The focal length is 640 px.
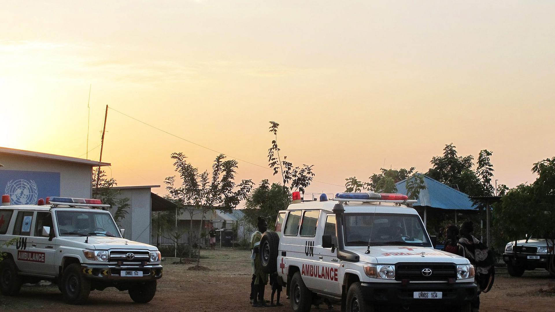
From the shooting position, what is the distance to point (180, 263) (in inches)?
1145

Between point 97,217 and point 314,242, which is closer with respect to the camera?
point 314,242

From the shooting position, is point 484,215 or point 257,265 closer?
point 257,265

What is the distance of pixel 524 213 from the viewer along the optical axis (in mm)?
20688

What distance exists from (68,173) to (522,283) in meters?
14.7

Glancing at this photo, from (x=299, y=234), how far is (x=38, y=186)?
35.8 ft

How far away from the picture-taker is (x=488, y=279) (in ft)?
36.4

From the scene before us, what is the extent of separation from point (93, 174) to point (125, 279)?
1020 inches

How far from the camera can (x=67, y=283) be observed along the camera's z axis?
13242 millimetres

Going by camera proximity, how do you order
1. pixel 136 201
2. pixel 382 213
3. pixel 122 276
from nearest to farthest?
1. pixel 382 213
2. pixel 122 276
3. pixel 136 201

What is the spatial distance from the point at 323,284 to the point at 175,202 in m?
20.4

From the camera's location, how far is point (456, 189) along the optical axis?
4259 cm

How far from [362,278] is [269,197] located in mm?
16225

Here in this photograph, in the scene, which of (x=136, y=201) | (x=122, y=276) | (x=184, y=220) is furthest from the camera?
(x=184, y=220)

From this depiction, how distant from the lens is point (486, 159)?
144 feet

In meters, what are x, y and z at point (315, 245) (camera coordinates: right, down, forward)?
(0.68, 1.59, 11.25)

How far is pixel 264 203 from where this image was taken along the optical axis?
997 inches

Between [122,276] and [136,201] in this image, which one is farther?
[136,201]

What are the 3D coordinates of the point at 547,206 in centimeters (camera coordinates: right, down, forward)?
(862, 160, 2041)

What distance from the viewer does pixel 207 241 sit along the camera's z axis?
5428 cm

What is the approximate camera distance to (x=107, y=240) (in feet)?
44.4

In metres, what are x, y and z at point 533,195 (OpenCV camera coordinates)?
(8.36, 1.30, 20.81)

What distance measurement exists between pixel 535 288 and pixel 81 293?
12.3 metres
